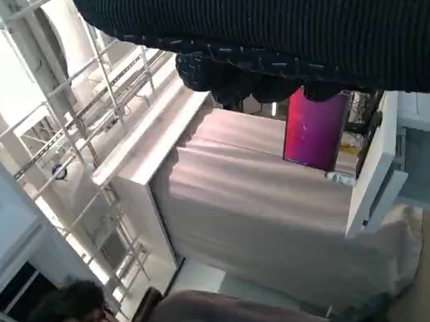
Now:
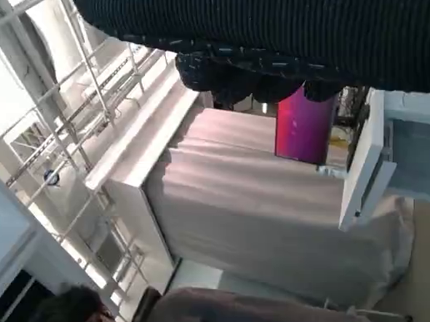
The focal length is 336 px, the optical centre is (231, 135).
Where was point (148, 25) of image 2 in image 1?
on the gripper
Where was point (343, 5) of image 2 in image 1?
on the gripper
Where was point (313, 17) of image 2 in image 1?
on the gripper
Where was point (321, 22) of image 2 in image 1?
on the gripper
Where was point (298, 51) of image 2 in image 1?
on the gripper
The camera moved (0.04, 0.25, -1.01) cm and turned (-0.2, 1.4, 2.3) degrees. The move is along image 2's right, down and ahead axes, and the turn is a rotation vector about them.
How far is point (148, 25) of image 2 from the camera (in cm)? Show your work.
In image 1: it moves with the camera, so can't triangulate
Depth ≈ 7.8 cm
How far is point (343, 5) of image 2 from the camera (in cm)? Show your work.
In image 1: it moves with the camera, so can't triangulate
Depth ≈ 6.1 cm
